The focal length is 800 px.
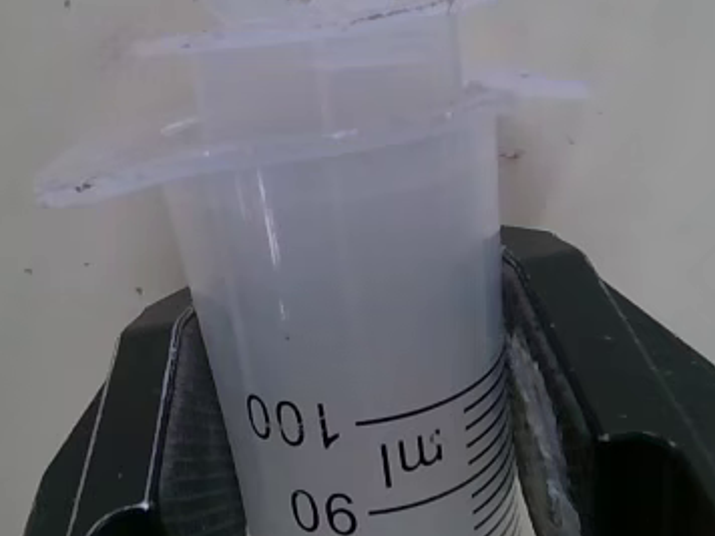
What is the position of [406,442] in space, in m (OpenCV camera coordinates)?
(0.005, 0.017, 0.081)

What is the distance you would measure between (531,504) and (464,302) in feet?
0.08

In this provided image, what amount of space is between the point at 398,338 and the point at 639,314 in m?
0.02

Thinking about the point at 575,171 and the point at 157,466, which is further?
the point at 575,171

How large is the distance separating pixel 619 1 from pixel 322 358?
0.217 ft

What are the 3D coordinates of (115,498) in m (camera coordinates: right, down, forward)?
(-0.020, 0.019, 0.063)

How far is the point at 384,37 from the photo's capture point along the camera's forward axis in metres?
0.07

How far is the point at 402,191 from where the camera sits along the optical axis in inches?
2.90

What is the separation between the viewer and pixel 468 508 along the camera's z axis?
3.35 inches

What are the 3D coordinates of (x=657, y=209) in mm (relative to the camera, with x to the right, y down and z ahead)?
(42, -8, 117)

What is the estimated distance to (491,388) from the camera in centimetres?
8.4

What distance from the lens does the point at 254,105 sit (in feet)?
0.24

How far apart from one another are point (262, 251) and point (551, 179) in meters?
0.05

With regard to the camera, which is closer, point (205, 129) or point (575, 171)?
point (205, 129)

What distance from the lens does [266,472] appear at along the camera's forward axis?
84 millimetres

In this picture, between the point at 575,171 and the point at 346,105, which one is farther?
the point at 575,171

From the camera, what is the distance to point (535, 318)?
0.08 m

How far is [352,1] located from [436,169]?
1.8cm

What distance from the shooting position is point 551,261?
0.08 m

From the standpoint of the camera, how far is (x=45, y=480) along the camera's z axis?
0.209 feet

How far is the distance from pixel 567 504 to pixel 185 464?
0.113 ft
